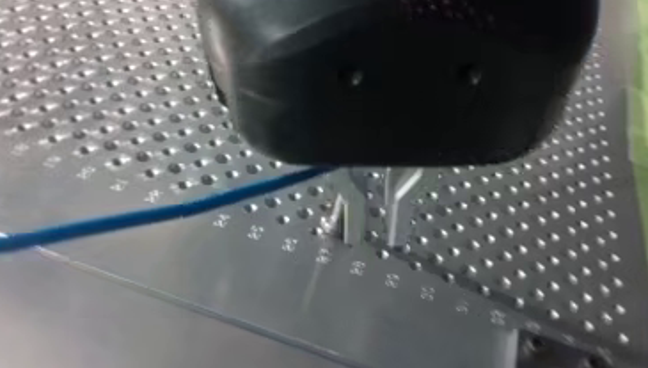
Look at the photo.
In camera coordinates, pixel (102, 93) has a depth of 351 millimeters.
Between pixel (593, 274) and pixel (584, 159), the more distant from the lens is pixel (584, 159).
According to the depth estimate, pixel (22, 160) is 301 millimeters from the camera.
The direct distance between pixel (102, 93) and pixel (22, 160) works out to 71 millimeters.
